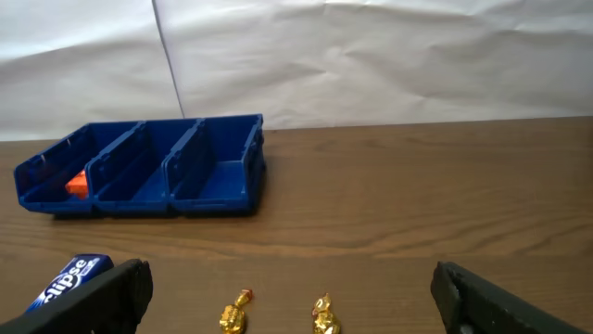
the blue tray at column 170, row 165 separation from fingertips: 30.3 cm.
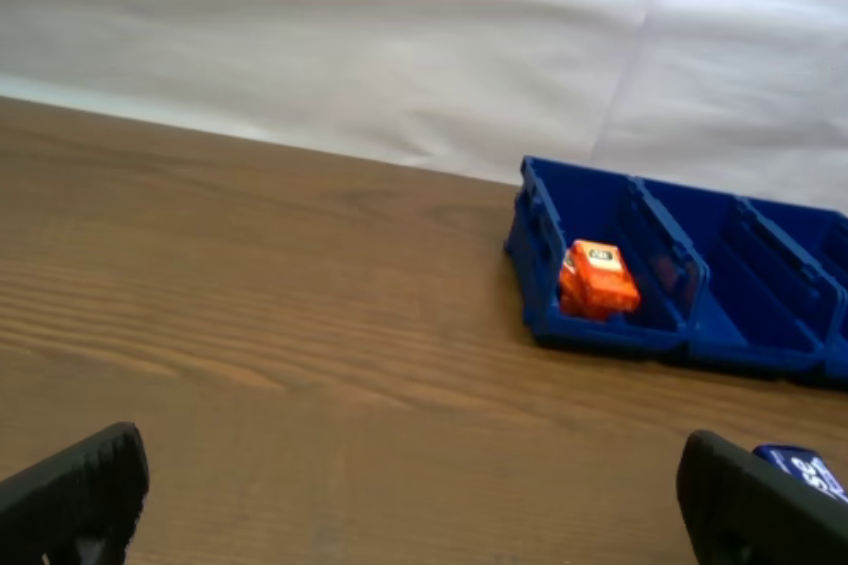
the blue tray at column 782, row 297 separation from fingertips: 42.8 cm.
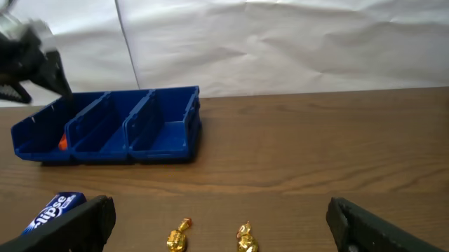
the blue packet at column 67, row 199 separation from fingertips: 28.9 cm.
